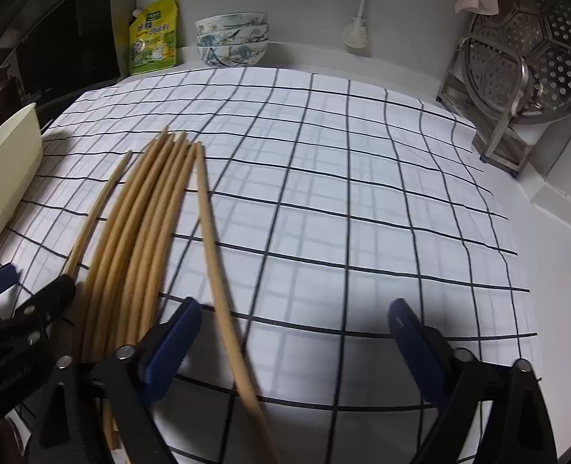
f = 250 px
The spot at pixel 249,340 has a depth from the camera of 10.9 centimetres.
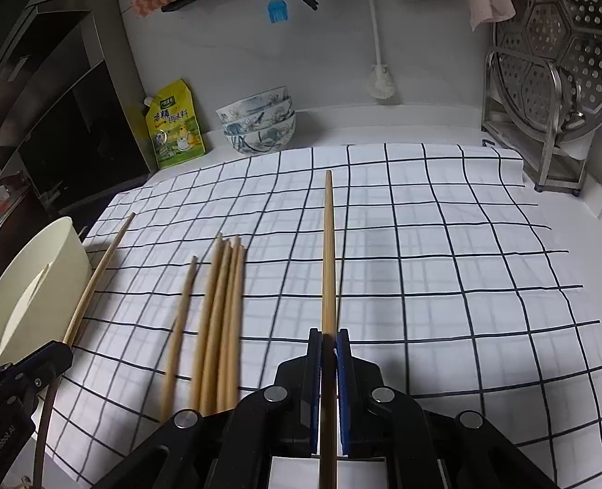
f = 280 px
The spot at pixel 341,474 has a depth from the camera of 11.3 centimetres.
